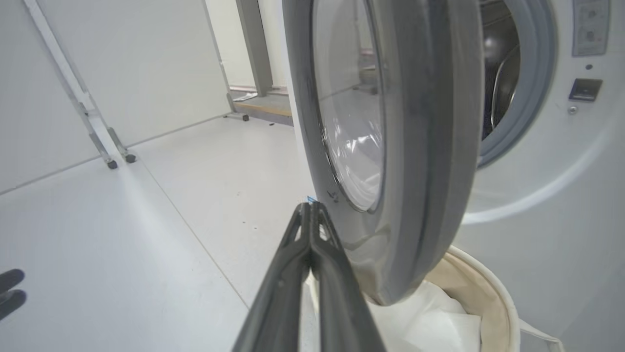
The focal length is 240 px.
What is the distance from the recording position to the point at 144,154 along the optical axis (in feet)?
5.942

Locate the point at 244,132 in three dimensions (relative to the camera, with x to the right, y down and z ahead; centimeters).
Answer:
(-54.5, -36.1, 199.9)

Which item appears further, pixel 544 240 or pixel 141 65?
pixel 141 65

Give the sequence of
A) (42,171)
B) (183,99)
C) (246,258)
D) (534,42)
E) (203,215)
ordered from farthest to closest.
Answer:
(183,99) > (42,171) > (203,215) > (246,258) > (534,42)

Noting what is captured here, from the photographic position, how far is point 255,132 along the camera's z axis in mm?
1969

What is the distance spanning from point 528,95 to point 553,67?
0.120ft

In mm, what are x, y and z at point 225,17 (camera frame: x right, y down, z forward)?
(-809, -1507, 2254)

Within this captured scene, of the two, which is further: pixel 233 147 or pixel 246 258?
pixel 233 147

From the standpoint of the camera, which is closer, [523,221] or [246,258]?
[523,221]

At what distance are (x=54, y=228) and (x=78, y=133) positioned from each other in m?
0.917

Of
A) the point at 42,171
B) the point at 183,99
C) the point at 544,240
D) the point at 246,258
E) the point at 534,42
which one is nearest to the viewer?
the point at 534,42

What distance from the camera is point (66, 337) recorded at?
59.7 centimetres

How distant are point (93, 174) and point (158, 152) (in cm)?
42.7

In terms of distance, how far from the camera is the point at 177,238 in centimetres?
90.6

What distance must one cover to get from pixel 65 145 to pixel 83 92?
39.1 centimetres

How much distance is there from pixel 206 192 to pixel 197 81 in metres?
1.408

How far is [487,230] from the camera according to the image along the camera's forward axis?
1.210ft

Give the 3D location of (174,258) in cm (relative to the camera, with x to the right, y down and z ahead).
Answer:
(-46.4, 28.1, 81.4)

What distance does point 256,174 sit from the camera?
1294 millimetres

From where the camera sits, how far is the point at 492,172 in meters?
0.343

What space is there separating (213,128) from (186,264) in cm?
165.5

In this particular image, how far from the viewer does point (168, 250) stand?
33.75 inches

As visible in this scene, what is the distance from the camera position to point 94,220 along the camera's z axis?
1083 millimetres
